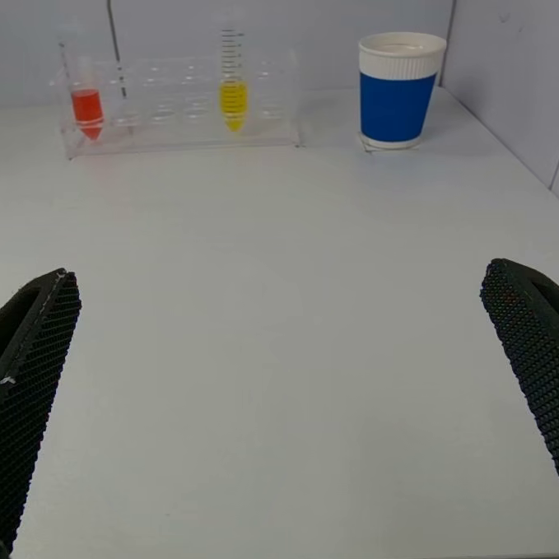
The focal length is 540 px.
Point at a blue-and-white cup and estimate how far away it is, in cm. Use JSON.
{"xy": [402, 56], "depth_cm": 45.6}
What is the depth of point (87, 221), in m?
0.442
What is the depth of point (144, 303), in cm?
35.3
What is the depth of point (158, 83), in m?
0.665
